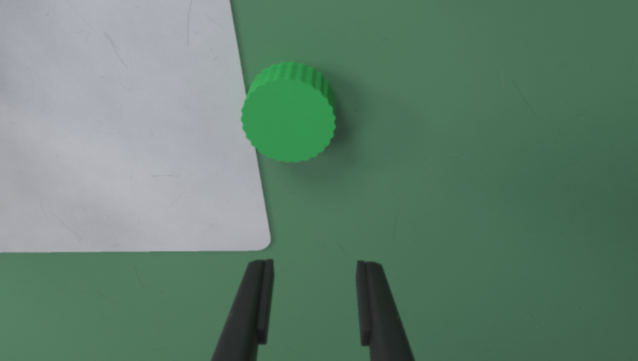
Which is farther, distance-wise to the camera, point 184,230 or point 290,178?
point 184,230

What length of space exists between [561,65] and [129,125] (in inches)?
8.09

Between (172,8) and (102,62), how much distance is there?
0.147 feet

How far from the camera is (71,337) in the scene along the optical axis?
33.2 cm

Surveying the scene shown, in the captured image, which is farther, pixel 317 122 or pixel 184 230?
pixel 184 230

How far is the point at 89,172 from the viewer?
23.1 centimetres

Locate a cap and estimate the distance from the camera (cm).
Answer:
(290, 112), 18.4 cm

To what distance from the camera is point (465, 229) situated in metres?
0.25

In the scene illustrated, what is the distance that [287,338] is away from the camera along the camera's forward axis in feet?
1.05

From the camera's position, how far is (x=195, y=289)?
0.952 ft

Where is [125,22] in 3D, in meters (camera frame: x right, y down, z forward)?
(-0.084, -0.068, 0.182)

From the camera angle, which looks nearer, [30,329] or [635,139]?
[635,139]

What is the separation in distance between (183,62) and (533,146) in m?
0.17

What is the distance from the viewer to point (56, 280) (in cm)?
29.1

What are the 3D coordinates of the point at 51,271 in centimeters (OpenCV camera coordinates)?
(-18.1, 6.2, 28.6)

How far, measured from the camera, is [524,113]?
200 mm

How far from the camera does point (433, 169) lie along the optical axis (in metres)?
0.22

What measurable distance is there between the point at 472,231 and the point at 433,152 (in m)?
0.06
